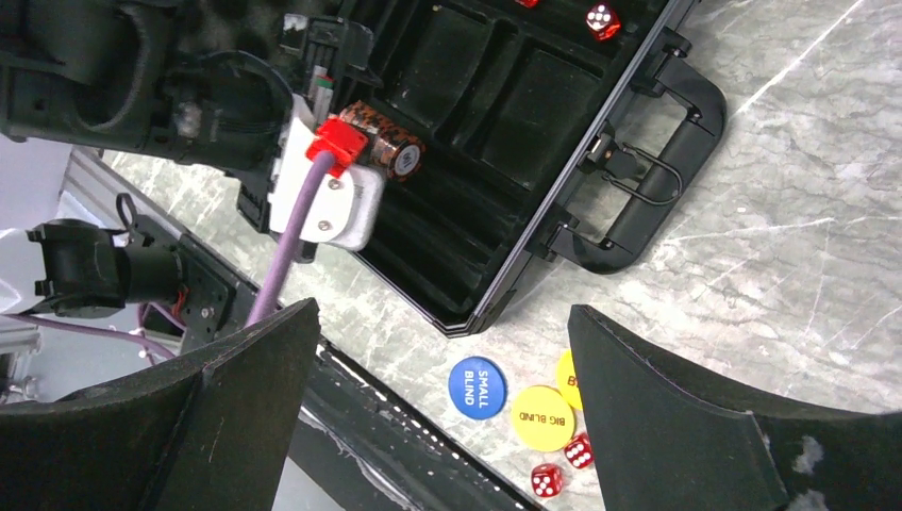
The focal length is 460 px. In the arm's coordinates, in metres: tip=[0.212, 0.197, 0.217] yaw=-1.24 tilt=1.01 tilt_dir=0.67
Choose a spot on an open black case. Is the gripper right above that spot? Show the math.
Open black case: pixel (532, 106)
Going straight down, the gripper lands at: (586, 292)
Offset right in the picture ~ -0.035 m
Offset up in the picture ~ 0.138 m
Picture right, in the arm's axes = (cos(yaw), sin(yaw)) = (cos(-1.24), sin(-1.24)) = (0.325, -0.946)
Picture up, in the arm's axes = (-sin(yaw), cos(yaw)) = (0.946, 0.325)
Move = offset right * picture right + offset up * picture up = -0.035 * (0.325, -0.946) + 0.138 * (0.946, 0.325) = (0.119, 0.078) m
New position = tip + move = (0.212, 0.197) + (0.119, 0.078) = (0.331, 0.275) m
Length of the move = sqrt(0.119**2 + 0.078**2) = 0.142 m
Lined up (within 0.02 m)? 0.142 >= 0.02, so no
